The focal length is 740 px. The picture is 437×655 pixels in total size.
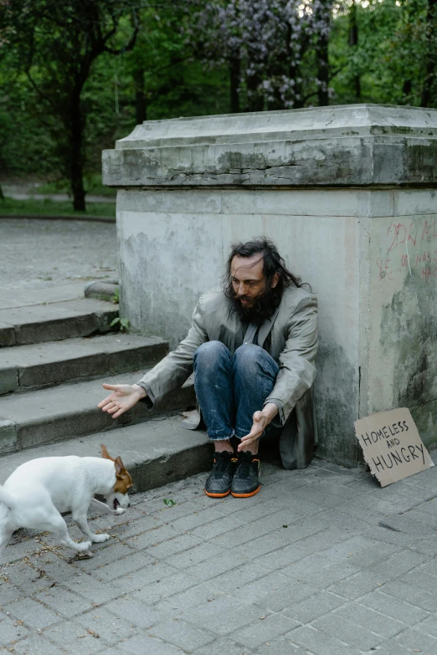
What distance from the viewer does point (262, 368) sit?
3.92m

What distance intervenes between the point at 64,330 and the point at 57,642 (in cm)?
292

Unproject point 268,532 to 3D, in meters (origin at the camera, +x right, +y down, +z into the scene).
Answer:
(0.24, 0.98, 3.54)

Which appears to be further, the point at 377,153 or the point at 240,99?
the point at 240,99

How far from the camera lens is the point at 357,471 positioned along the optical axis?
4.32 metres

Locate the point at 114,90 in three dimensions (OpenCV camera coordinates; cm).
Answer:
(-351, -799, 2509)

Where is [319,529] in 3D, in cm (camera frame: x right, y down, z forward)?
(48, 97, 358)

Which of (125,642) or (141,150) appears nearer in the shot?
(125,642)

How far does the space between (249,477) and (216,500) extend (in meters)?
0.22

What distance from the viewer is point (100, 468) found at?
3.31 meters

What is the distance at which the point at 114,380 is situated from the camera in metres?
5.00

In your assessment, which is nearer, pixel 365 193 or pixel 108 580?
pixel 108 580

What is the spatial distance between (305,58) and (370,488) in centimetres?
1248

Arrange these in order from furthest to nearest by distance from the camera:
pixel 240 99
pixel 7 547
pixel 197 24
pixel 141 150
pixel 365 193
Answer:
pixel 240 99 → pixel 197 24 → pixel 141 150 → pixel 365 193 → pixel 7 547

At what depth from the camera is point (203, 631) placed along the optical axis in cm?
272

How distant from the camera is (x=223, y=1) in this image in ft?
44.9

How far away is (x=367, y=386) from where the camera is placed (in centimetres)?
423

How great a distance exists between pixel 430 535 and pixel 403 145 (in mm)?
2062

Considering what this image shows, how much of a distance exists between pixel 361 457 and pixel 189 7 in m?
12.2

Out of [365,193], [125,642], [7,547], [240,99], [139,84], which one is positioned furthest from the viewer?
[240,99]

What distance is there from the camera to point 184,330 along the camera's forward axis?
5.27 meters

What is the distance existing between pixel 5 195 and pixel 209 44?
12269 millimetres

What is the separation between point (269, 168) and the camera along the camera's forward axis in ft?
14.6
